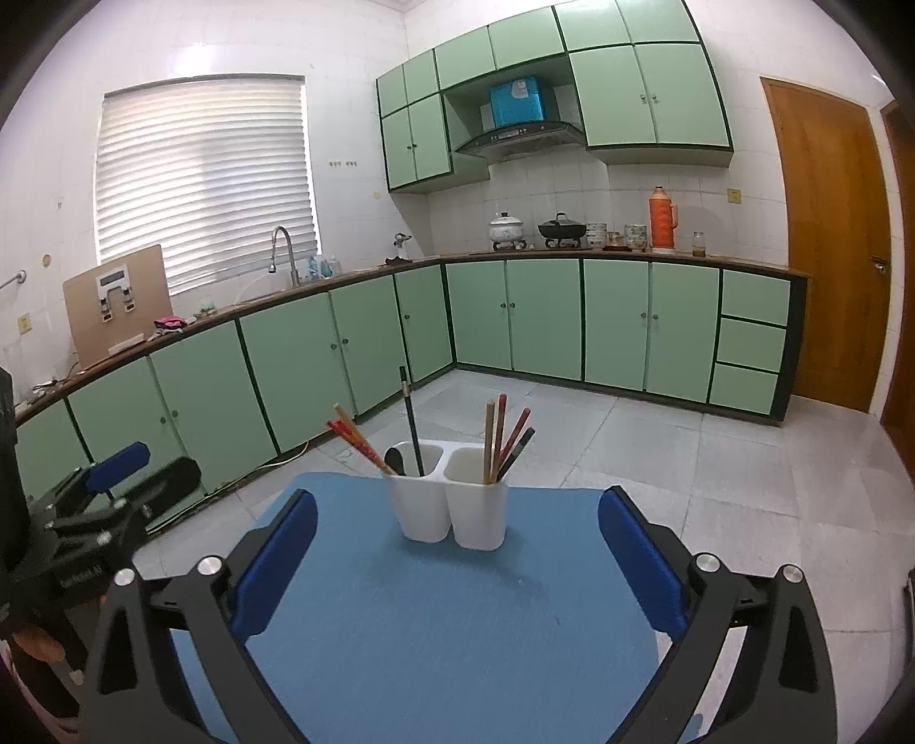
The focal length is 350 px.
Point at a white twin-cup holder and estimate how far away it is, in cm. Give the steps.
Location: (449, 497)
Edges: (387, 488), (506, 499)
Span in the image = √((506 - 387)² + (499 - 488)²) = 120 px
Physical span ≈ 14.1 cm
Depth = focal length × physical span / span in the image = 350 × 14.1 / 120 = 41.1 cm
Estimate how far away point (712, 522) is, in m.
0.883
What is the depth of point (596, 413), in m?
1.669
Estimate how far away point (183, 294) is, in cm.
139.3
